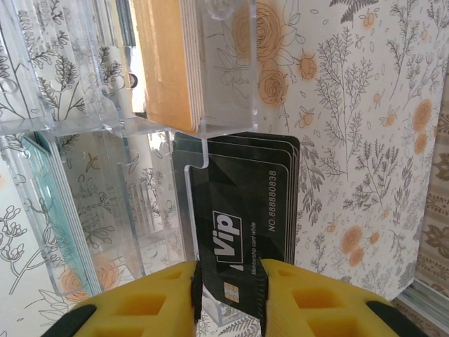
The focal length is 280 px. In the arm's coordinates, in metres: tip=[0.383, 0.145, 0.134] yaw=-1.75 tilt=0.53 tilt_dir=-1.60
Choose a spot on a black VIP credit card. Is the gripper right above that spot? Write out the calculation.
Black VIP credit card: at (242, 225)
Going straight down, the gripper lands at: (182, 216)
Error right in the picture ~ 0.018 m
Error up in the picture ~ 0.003 m
Picture right, in the arm's axes = (cos(yaw), sin(yaw)) = (cos(-1.75), sin(-1.75)) = (-0.178, -0.984)
Picture up, in the arm's axes = (-sin(yaw), cos(yaw)) = (0.984, -0.178)
Move = error right * picture right + error up * picture up = 0.018 * (-0.178, -0.984) + 0.003 * (0.984, -0.178) = (0.000, -0.018) m
New position = tip + move = (0.383, 0.145) + (0.000, -0.018) = (0.383, 0.127) m
Length of the move = sqrt(0.000**2 + (-0.018)**2) = 0.018 m
Lined up (within 0.02 m)? 0.018 < 0.02, so yes
